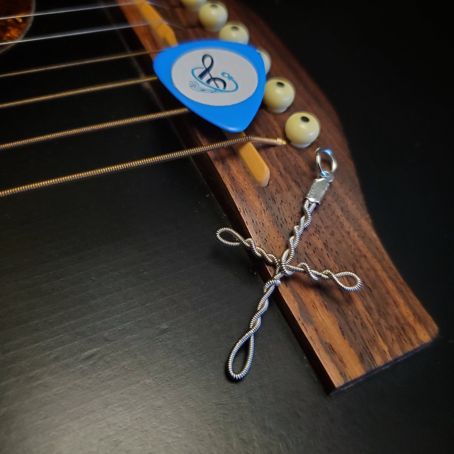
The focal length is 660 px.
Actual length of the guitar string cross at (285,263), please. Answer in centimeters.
Estimated 4.7 cm.
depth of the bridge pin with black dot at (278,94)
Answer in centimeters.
Around 14.8 cm.
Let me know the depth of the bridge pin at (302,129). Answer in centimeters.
Roughly 14.3 cm.
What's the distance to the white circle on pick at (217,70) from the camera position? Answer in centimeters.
Roughly 14.9 cm from the viewpoint.
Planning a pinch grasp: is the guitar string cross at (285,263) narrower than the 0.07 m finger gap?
Yes
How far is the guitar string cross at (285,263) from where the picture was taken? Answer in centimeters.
Approximately 12.7 cm.
